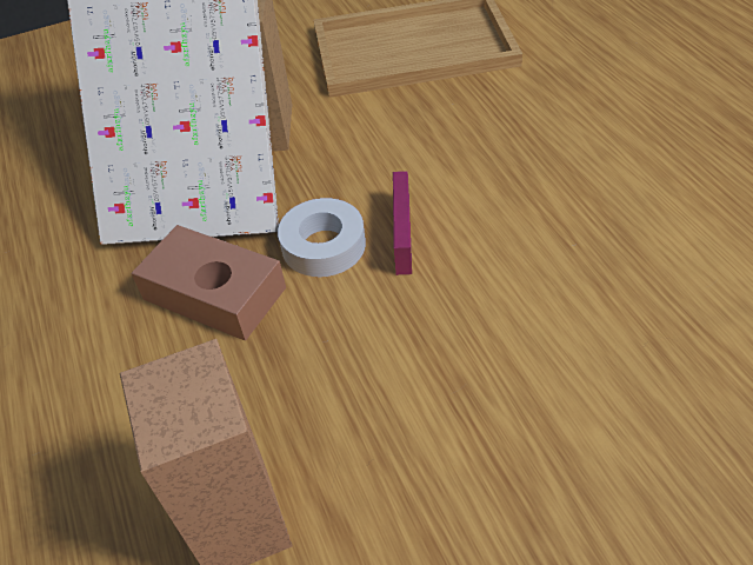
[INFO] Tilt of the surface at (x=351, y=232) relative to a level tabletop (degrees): 0
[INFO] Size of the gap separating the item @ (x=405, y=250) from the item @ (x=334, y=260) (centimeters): 2.2
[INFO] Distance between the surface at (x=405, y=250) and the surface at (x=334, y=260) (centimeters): 5.2
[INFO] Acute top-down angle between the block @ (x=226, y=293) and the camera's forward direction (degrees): 57
